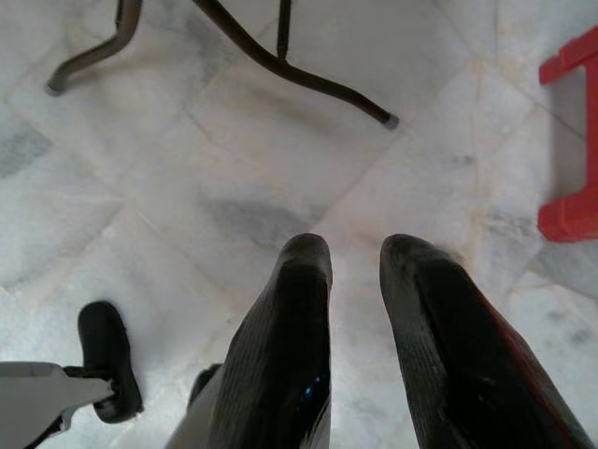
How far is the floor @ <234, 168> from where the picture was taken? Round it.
0.68 m

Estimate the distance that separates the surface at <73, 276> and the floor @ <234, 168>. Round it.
0.34 m

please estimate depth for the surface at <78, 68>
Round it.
0.61 m

